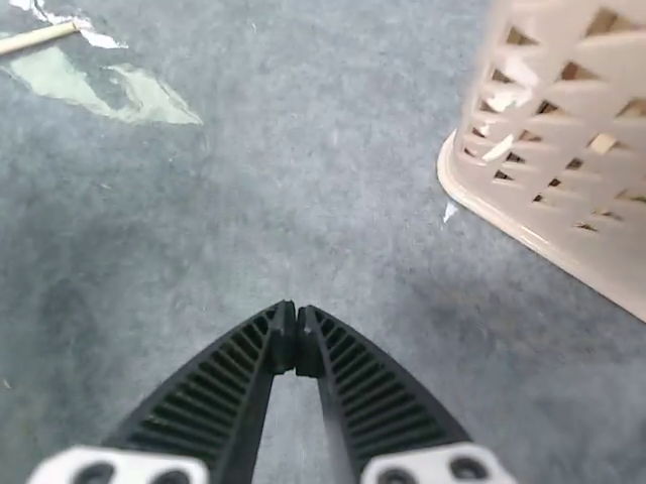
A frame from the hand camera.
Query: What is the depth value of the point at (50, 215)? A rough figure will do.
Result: 22 cm
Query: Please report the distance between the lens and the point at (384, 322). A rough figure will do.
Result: 19 cm
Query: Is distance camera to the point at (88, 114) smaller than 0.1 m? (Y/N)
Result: N
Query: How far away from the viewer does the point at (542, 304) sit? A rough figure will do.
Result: 19 cm
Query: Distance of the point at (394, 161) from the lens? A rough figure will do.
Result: 21 cm
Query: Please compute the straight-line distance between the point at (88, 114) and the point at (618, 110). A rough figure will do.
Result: 23 cm
